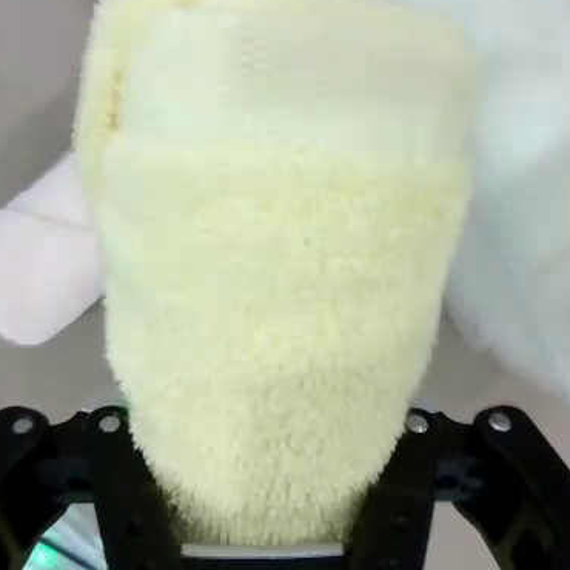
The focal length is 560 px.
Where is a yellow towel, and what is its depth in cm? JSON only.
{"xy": [271, 130], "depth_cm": 7.9}
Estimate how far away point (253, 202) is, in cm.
8.1
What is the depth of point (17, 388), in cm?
34.7
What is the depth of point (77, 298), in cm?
27.6
